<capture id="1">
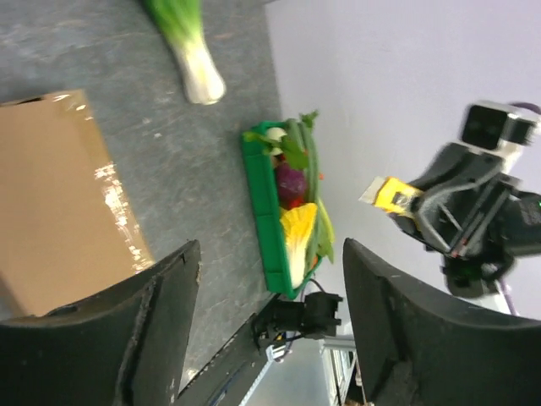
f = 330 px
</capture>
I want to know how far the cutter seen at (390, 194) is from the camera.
23.1 cm
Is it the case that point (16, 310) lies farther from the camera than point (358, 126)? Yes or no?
no
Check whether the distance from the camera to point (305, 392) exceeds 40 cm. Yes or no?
yes
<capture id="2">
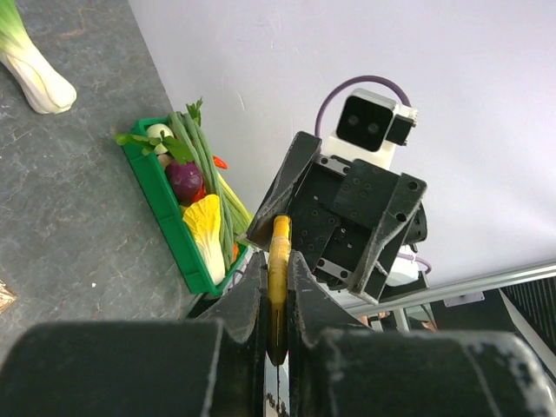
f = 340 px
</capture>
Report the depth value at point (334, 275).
26.0 cm
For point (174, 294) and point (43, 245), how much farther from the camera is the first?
22.3 cm
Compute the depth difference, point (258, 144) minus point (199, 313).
83.2 cm
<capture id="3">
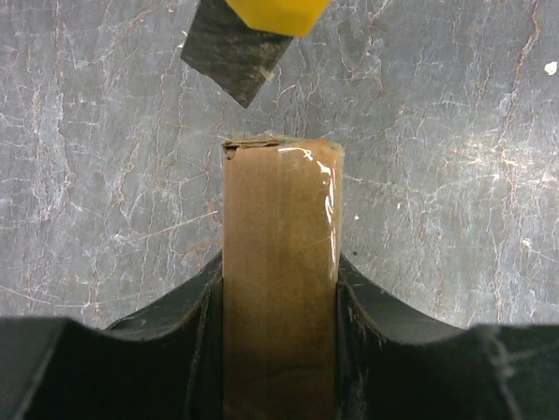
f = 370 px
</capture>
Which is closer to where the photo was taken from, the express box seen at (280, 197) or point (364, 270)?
the express box seen at (280, 197)
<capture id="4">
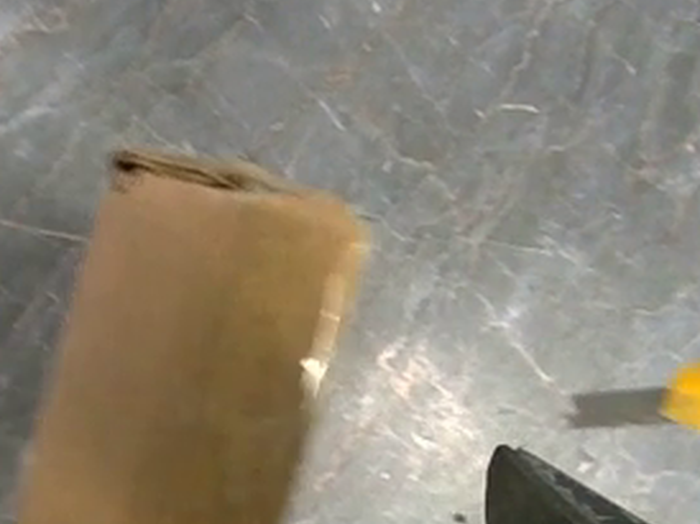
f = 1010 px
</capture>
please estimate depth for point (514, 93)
28.3 cm
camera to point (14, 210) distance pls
24.1 cm
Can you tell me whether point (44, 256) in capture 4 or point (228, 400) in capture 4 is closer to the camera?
point (228, 400) in capture 4
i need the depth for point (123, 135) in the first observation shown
40.6 cm
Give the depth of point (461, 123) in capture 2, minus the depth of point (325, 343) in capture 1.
-20.4 cm
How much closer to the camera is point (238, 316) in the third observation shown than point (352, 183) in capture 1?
81.3 cm
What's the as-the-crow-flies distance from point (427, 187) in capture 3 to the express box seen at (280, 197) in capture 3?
14.6 cm
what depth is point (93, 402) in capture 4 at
11.8 cm
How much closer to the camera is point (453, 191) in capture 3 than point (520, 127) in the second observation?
60.0 cm
